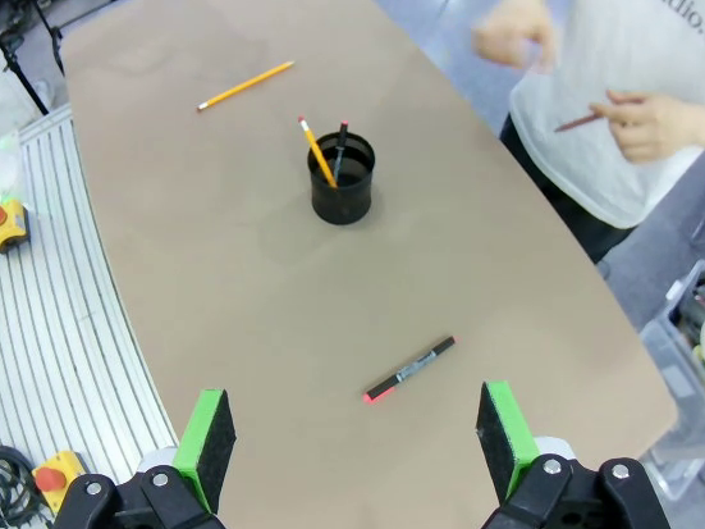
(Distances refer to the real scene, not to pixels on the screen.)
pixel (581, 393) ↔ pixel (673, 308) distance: 119 cm
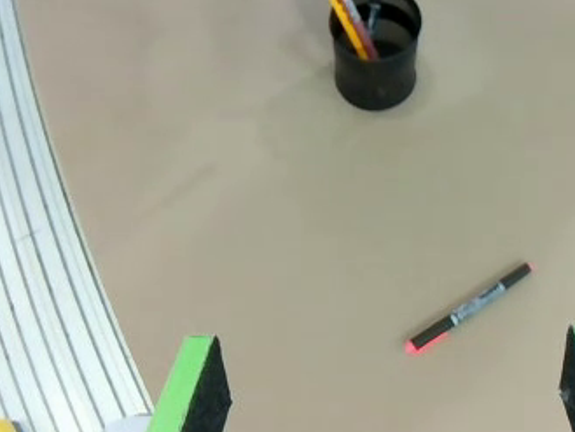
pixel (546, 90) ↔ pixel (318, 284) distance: 30 cm
